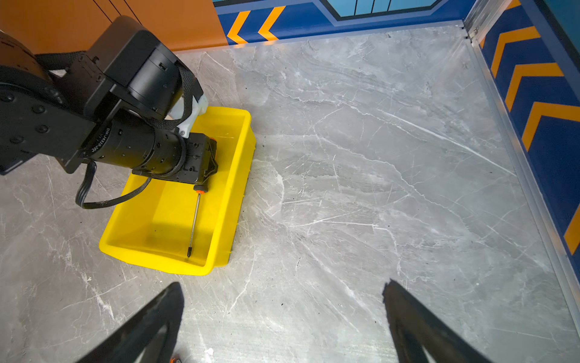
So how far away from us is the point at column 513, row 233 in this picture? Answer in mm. 289
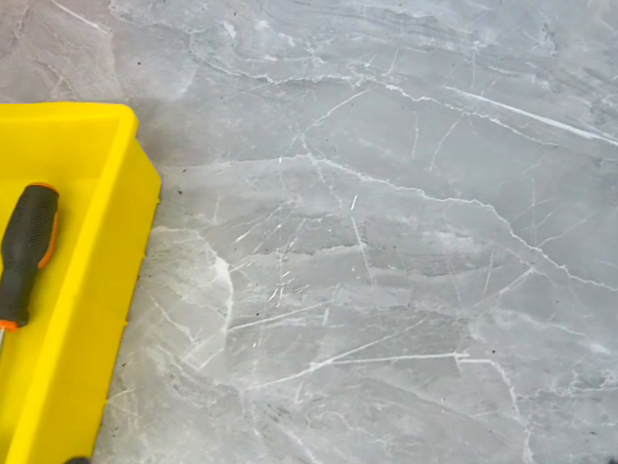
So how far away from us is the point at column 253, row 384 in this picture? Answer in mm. 336
